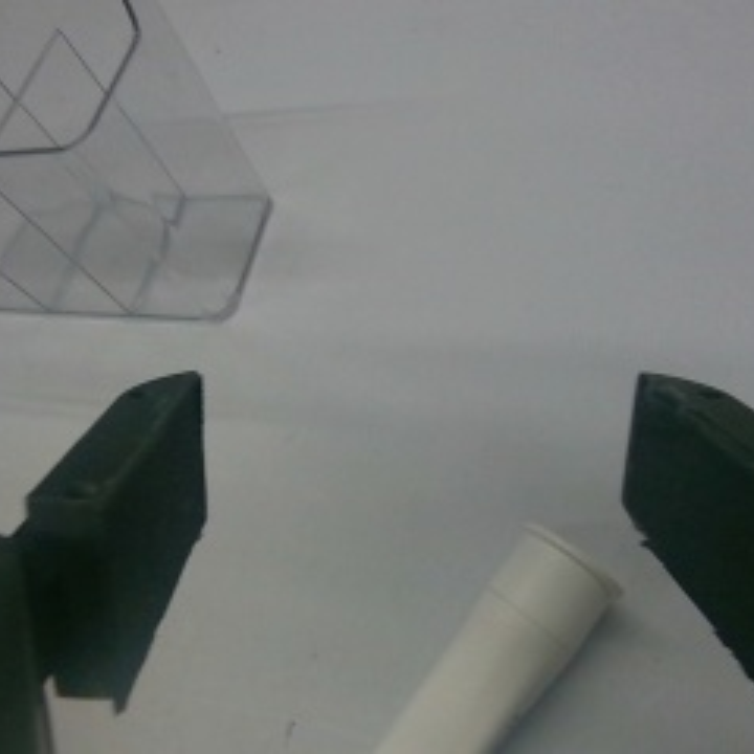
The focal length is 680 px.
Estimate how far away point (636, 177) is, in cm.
22.0
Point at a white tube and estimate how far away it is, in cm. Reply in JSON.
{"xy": [548, 598], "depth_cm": 14.9}
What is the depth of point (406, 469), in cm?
19.9
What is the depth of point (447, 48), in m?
0.274
